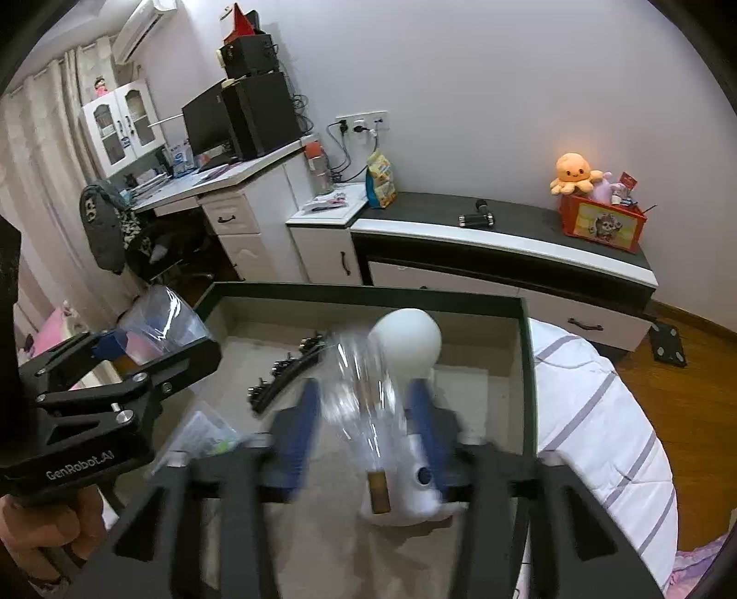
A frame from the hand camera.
What distance is the spot at [161, 228] from the camera at, in cm? Format: JSON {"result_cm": 139.6}
So how far away from us is the spot at [183, 105] in this picture, in cm? Format: JSON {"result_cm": 123.9}
how far apart the spot at [288, 135] and the spot at [183, 105]
(in cm) Format: JSON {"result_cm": 111.8}
What's the range from the camera to the spot at [288, 135], in cm? Format: JSON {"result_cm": 104.8}
Is the spot at [482, 257] farther from the camera than the spot at [551, 343]? Format: JSON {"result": true}
How far back from the lens is the spot at [508, 320], in cm? Format: JSON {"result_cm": 18.3}
Does the spot at [387, 263] fall at a range of less than 200 centimeters from the camera? Format: JSON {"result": true}
